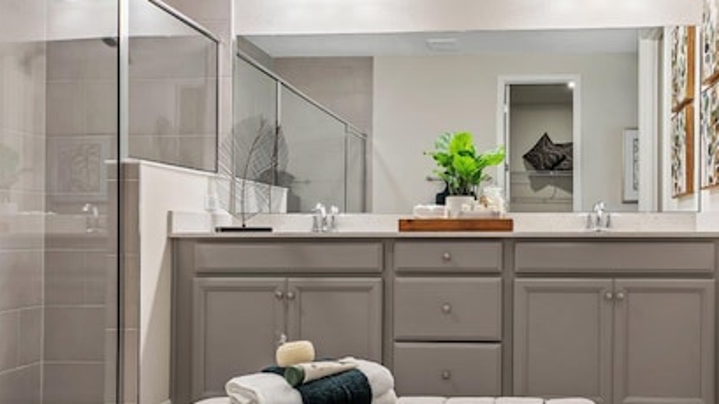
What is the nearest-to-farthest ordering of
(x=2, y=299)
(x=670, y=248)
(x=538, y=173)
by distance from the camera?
1. (x=2, y=299)
2. (x=670, y=248)
3. (x=538, y=173)

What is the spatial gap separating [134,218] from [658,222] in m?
2.33

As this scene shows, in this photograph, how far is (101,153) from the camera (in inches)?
120

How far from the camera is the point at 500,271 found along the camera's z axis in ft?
10.5

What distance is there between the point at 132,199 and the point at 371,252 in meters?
0.97

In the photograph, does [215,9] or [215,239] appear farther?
[215,9]

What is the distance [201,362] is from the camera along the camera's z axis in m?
3.37

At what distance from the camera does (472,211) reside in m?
3.55

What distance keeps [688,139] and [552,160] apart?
641 millimetres

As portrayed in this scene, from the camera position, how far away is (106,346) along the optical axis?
3.05 meters

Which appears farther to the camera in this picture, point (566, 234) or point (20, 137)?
point (566, 234)

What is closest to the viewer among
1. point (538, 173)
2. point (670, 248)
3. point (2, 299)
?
point (2, 299)

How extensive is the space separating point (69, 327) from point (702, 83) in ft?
9.44

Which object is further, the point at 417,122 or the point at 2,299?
the point at 417,122

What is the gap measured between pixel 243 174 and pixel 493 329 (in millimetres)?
1506

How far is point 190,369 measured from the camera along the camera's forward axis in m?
3.38

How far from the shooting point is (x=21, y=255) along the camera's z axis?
2655 millimetres

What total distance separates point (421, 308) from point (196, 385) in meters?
1.02

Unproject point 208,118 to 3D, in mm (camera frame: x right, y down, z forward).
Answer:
(-729, -404, 3874)

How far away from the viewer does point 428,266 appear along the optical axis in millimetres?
3253

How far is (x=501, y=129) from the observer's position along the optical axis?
3.72m

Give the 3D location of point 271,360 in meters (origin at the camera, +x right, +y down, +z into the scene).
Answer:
(-0.37, 0.68, 3.33)

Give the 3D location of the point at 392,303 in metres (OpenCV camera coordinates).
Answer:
(0.14, 0.43, 3.27)
